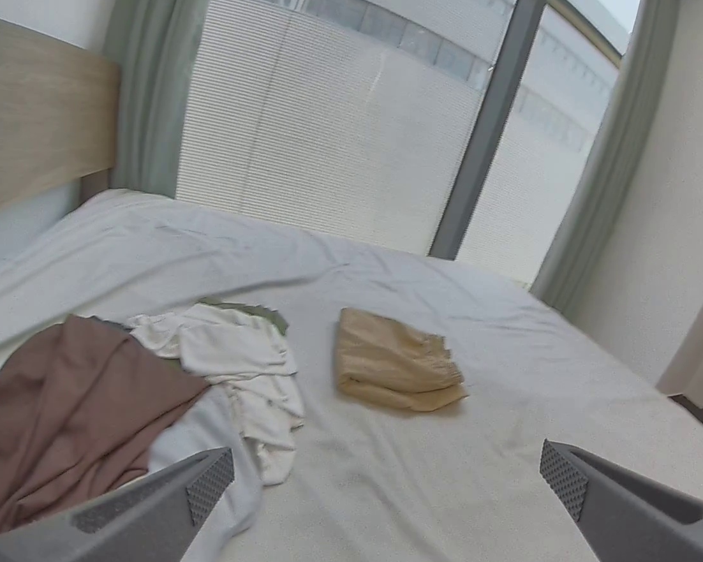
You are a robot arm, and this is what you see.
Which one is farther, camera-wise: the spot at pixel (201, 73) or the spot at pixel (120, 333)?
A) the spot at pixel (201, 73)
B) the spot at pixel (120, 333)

A) the spot at pixel (201, 73)

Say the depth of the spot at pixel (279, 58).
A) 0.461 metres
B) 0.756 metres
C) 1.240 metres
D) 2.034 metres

C) 1.240 metres

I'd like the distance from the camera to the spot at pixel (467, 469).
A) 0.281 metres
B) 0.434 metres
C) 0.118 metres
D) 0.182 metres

B) 0.434 metres

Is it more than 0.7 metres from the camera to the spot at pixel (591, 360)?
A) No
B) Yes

B) Yes

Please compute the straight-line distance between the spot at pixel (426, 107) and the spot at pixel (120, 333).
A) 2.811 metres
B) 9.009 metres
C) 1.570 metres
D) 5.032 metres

C) 1.570 metres

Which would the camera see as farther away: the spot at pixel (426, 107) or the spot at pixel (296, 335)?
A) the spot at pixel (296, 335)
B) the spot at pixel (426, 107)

B) the spot at pixel (426, 107)

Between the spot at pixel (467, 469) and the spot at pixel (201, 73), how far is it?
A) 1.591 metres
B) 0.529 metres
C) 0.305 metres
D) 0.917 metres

A) 1.591 metres

